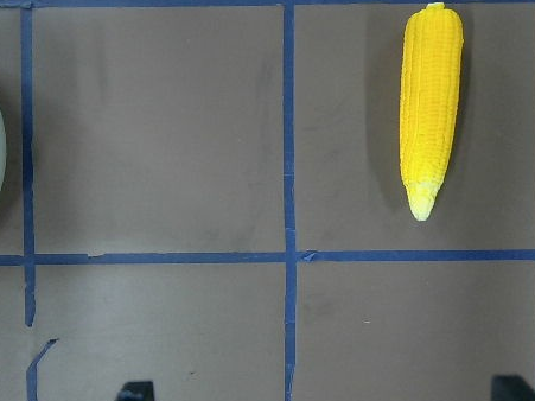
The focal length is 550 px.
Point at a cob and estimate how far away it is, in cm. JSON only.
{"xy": [433, 39], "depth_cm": 46.2}
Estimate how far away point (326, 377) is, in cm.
52.2
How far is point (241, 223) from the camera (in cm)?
51.6
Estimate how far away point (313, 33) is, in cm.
50.8
